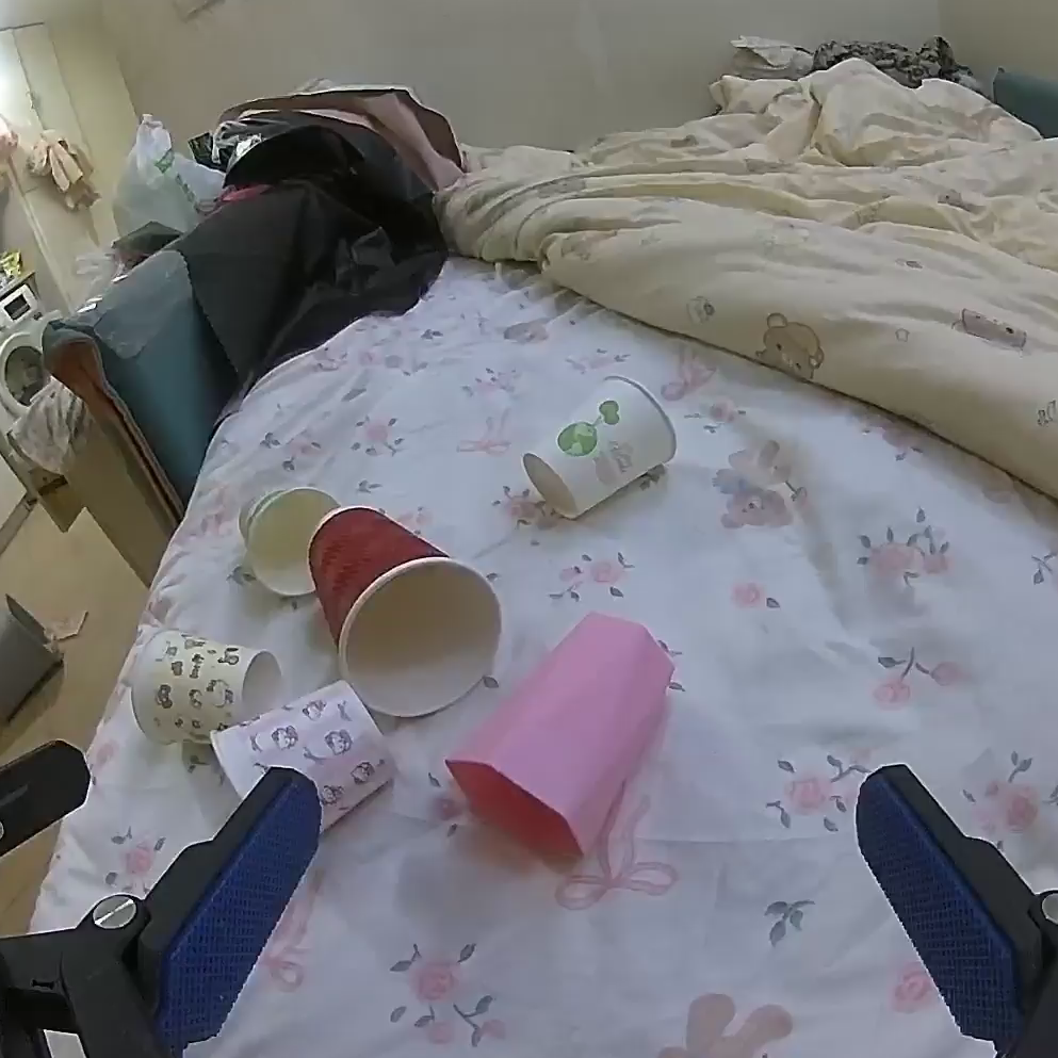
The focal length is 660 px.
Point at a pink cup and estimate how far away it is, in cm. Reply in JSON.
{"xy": [546, 769], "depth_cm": 23.9}
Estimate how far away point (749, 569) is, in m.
0.367
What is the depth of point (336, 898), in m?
0.266
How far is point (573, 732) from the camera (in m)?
0.252
